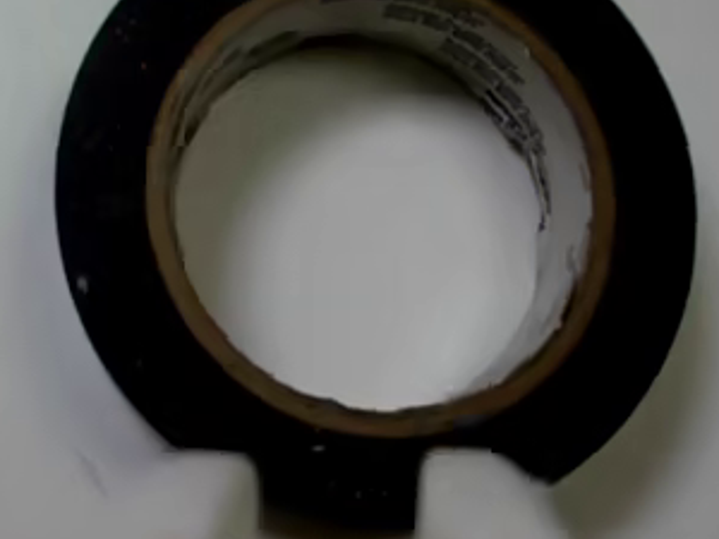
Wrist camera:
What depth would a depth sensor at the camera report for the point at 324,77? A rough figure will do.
Around 8 in
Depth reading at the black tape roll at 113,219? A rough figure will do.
Around 6 in
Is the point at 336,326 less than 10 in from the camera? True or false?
True
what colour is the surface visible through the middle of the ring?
It's white, looking light grey in this lighting.
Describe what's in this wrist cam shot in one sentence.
A roll of black tape with a cardboard core lies on a plain white surface, seen close up from above, with the gripper at the bottom edge.
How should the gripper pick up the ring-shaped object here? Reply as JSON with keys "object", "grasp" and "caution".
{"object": "tape roll", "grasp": "put one finger inside the open core and one outside, then pinch the ring wall", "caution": "close gently so the cardboard core isn't crushed"}
